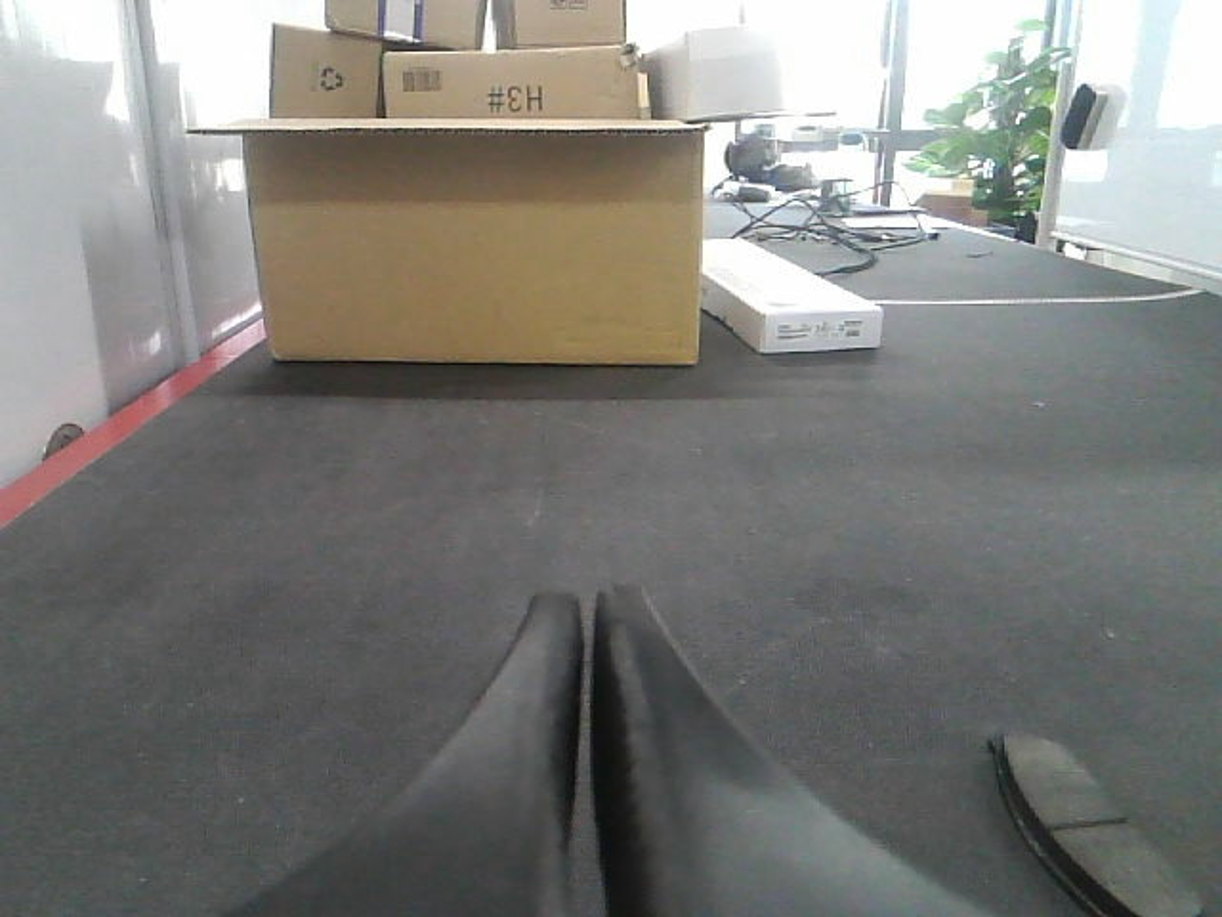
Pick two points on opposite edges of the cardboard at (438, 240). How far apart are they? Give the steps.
True size ≈ 44.8 cm
Edge pixels: (254, 239), (698, 243)
Size in the image = √((698 - 254)² + (243 - 239)²) = 444 px
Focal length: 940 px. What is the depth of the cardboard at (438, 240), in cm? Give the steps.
Distance = focal length × true size / size in the image = 940 × 44.8 / 444 = 94.8 cm
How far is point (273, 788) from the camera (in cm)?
38.0
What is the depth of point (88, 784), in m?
0.384
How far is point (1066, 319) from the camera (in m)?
1.202
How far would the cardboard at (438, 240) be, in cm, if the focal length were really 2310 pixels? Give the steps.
Distance = focal length × true size / size in the image = 2310 × 44.8 / 444 = 233.1 cm
